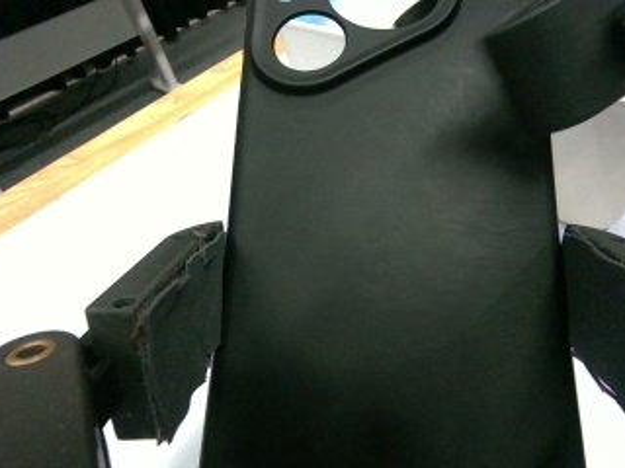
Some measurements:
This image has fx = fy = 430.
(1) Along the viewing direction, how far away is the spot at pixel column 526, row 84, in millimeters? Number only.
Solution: 70
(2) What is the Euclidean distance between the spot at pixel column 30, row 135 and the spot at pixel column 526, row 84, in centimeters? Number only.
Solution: 205.5
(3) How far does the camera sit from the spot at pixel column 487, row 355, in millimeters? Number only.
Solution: 84
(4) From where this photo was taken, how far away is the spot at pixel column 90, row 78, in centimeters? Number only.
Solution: 200.1
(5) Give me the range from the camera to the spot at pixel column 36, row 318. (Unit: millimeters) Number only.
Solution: 288
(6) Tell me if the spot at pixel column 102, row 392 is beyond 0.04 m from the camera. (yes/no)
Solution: yes
